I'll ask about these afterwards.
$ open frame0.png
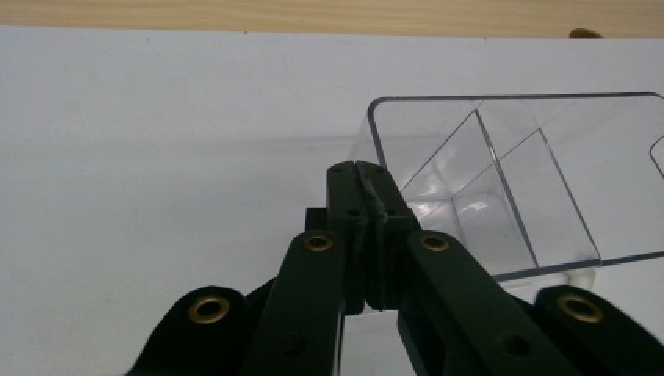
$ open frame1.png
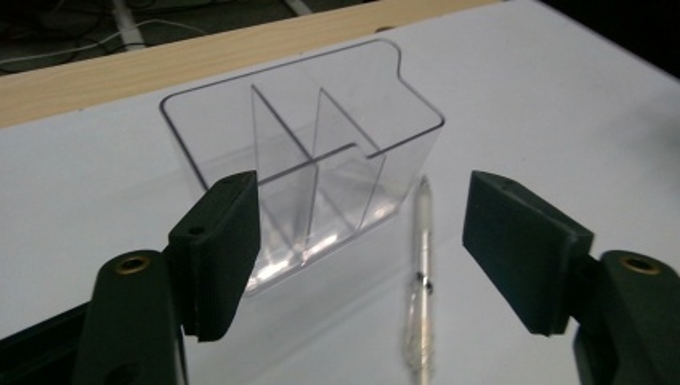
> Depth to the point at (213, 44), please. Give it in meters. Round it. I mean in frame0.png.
0.24 meters
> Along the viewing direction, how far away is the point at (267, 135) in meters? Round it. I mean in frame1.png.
0.20 meters
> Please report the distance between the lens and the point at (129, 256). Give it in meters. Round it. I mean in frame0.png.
0.17 meters
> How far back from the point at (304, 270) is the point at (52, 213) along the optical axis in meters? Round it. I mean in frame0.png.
0.11 meters
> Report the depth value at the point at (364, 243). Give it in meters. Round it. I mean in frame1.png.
0.24 meters
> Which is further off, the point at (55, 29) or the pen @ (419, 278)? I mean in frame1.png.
The point at (55, 29)
